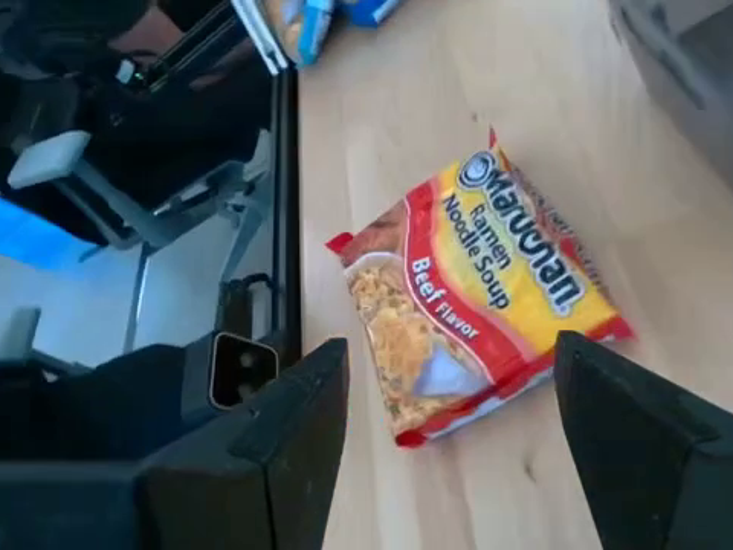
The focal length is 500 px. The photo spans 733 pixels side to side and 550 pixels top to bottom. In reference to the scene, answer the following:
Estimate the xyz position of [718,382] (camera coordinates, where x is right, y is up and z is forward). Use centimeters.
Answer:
(12.5, -3.8, 16.7)

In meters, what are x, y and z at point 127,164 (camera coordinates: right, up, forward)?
(-0.557, 0.259, 1.207)

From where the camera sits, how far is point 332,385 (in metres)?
0.085

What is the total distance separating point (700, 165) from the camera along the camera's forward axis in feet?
0.669

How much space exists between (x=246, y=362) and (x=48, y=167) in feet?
3.132

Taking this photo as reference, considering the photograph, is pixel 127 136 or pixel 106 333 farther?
pixel 106 333

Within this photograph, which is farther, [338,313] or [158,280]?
[158,280]

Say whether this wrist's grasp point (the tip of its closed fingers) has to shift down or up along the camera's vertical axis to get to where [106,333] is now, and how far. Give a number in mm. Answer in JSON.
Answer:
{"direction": "down", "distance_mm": 230}

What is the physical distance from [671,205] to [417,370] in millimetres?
130

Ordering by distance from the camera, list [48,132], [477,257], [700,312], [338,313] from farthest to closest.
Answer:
1. [48,132]
2. [338,313]
3. [477,257]
4. [700,312]

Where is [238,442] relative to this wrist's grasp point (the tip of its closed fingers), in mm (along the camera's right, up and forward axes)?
(-34, -2, -45)

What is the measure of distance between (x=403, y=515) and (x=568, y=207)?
16.2cm

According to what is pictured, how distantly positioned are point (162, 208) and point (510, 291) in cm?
128.5

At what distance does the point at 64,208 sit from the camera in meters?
1.268

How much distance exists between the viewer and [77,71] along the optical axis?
1.927ft

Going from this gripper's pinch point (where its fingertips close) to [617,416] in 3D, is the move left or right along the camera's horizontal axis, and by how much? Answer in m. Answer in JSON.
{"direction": "right", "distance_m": 0.021}

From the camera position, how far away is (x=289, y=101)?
44.2 cm

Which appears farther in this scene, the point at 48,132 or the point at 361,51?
the point at 48,132

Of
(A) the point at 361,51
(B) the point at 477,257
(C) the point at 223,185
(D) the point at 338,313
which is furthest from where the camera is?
(C) the point at 223,185

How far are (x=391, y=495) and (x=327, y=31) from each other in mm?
388

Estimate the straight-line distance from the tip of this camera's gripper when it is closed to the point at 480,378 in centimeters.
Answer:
9.5

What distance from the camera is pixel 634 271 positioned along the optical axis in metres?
0.202

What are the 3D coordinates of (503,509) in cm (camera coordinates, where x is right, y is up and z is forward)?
(5.4, -9.3, 19.3)

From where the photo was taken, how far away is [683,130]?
8.28 inches

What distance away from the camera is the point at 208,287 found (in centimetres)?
182.9

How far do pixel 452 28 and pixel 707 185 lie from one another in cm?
21.5

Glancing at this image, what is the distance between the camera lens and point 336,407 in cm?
8.9
